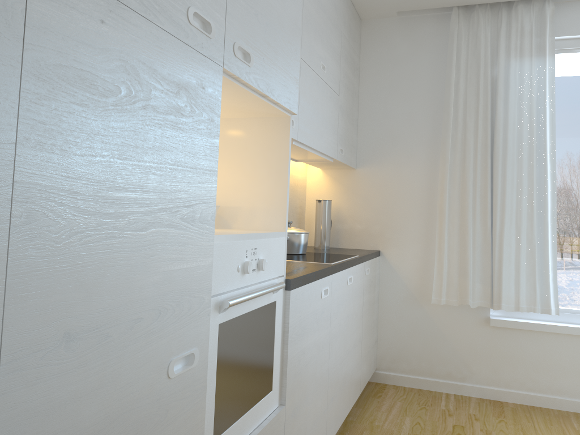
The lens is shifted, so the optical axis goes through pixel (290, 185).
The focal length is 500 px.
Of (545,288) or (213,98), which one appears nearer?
(213,98)

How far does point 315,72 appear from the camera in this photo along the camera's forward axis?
275 cm

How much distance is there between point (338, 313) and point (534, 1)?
2530mm

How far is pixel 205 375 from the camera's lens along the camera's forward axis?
1.22m

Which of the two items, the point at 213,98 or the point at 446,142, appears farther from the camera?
the point at 446,142

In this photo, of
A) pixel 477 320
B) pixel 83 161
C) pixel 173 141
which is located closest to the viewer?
pixel 83 161

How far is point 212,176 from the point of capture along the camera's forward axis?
4.06 feet

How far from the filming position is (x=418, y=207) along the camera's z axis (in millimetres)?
3623

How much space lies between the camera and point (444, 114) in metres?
3.55

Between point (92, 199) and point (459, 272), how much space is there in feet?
9.96

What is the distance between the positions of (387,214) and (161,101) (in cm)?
287

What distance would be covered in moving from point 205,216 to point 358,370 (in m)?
2.16

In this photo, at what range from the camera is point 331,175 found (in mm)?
3857

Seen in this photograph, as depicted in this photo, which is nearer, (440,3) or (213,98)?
(213,98)

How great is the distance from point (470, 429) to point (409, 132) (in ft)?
6.47

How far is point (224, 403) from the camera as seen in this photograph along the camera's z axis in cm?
137

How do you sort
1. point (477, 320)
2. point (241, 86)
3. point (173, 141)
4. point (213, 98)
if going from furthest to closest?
point (477, 320) > point (241, 86) > point (213, 98) > point (173, 141)

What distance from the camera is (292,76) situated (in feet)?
5.85

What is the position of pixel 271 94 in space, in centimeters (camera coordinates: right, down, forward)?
(-6, -29, 160)

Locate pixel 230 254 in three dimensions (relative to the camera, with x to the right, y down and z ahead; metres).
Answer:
(-0.17, 0.19, 1.39)

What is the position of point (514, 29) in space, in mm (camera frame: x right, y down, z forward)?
(1533, -1068, 3430)

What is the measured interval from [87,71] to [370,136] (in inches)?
122

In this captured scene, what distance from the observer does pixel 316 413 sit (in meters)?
2.16
